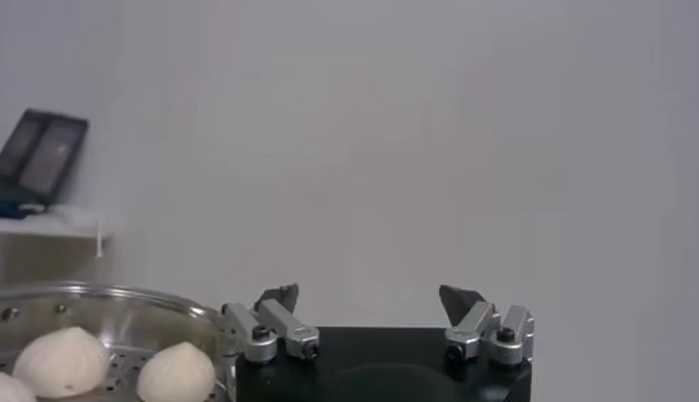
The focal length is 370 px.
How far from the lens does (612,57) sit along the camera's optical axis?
1.440ft

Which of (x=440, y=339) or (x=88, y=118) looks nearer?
(x=440, y=339)

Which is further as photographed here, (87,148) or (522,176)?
(87,148)

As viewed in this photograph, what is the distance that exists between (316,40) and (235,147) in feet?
0.830

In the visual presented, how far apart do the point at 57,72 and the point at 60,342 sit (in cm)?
104.9

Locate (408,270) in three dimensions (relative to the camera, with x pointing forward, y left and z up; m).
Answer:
(0.517, -0.082, -0.097)

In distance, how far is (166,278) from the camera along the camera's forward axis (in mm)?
760

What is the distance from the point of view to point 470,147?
0.503 m

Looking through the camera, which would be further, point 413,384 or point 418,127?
point 418,127

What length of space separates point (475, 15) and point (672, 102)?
267 mm

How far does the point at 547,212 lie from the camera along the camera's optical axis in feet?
1.460

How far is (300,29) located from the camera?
2.247 ft

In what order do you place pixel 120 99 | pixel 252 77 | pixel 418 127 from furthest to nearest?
pixel 120 99 → pixel 252 77 → pixel 418 127

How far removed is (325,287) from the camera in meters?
0.576

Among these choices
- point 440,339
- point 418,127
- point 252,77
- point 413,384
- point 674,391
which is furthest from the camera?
point 252,77

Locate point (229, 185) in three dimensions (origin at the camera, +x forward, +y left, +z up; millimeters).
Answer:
(715, 231, 29)

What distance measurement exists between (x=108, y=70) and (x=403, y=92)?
86.8 centimetres

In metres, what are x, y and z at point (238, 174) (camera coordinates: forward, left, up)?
(0.708, 0.211, 0.050)

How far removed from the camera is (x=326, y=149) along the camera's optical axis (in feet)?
2.024

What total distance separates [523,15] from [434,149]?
21.4 cm

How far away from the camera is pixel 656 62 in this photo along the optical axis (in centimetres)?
41.7

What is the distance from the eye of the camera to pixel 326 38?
65.4 cm

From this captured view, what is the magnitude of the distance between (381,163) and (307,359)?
44.5 centimetres
